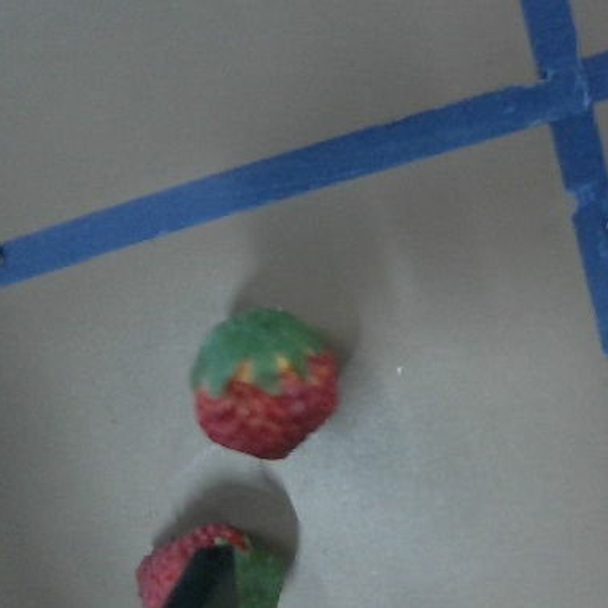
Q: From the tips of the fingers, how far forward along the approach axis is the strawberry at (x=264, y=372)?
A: ~0.006 metres.
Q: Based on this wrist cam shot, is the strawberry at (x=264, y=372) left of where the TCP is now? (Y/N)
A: Y.
